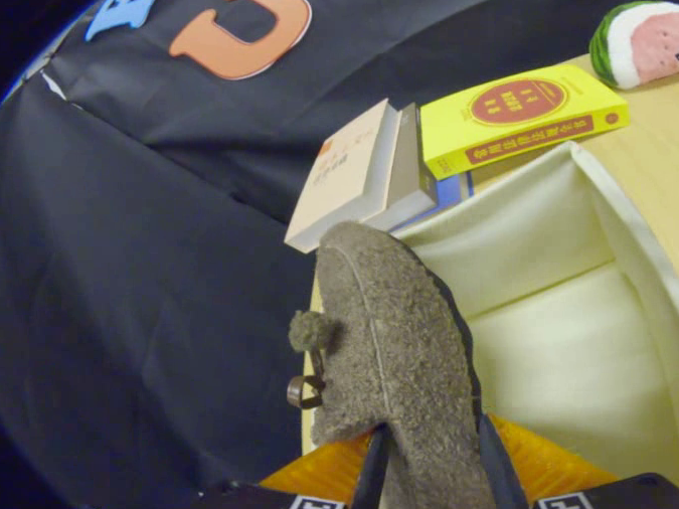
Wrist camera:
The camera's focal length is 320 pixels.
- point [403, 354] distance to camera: 13.3 centimetres
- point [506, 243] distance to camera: 19.3 centimetres
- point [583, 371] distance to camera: 18.6 centimetres
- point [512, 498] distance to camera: 5.6 centimetres
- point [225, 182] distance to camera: 93.6 centimetres
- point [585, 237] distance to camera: 17.9 centimetres
